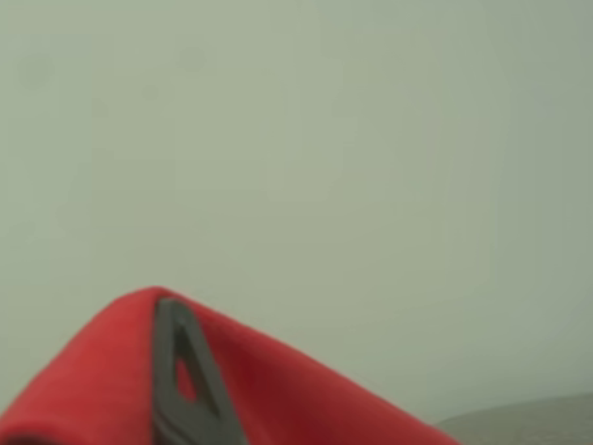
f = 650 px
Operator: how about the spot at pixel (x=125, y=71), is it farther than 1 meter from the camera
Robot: No
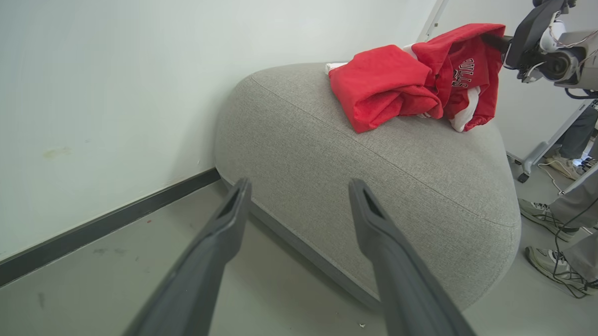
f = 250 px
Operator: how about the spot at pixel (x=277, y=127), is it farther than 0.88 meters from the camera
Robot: No
